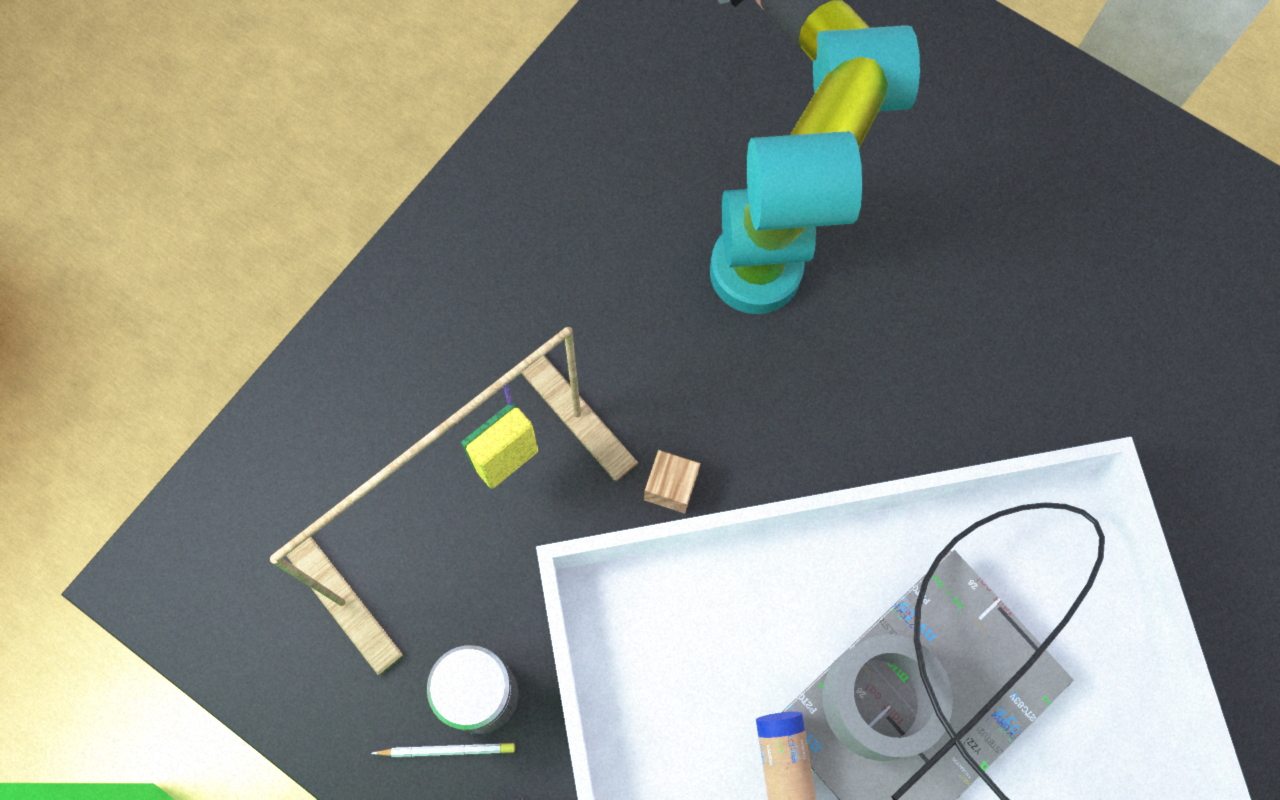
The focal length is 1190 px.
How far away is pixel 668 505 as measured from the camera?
1.216 meters

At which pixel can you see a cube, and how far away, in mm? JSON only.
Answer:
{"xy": [671, 481], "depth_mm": 1191}

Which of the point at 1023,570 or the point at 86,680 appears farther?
the point at 86,680

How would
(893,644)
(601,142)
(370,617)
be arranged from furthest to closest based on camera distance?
(601,142) > (370,617) > (893,644)

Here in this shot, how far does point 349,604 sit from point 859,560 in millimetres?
516

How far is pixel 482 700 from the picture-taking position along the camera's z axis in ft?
3.473

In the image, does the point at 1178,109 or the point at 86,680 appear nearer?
the point at 1178,109

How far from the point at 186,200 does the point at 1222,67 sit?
1.909m

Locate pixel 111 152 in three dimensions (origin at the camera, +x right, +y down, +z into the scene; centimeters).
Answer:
(-94.4, -44.2, 211.7)

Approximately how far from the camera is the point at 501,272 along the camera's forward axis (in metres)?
1.306

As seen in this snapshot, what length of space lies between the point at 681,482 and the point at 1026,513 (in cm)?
36.3

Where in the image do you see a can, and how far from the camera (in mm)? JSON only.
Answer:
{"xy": [472, 690], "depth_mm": 1061}

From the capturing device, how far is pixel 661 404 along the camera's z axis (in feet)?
4.141

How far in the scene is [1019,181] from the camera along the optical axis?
1.351 metres

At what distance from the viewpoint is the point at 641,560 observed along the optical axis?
1.207 m

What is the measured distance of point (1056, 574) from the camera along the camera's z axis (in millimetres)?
1210

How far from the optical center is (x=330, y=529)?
1215mm

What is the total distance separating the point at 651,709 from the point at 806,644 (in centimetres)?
16.7

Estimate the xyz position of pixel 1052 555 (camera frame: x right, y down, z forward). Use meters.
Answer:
(0.423, 0.160, 1.216)
